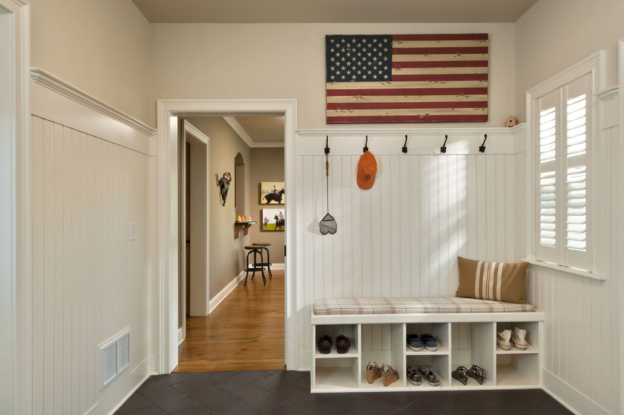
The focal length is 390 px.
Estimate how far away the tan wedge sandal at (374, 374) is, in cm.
285.4
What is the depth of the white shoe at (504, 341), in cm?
281.1
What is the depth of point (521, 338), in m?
2.801
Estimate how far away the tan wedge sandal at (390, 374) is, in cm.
278.1
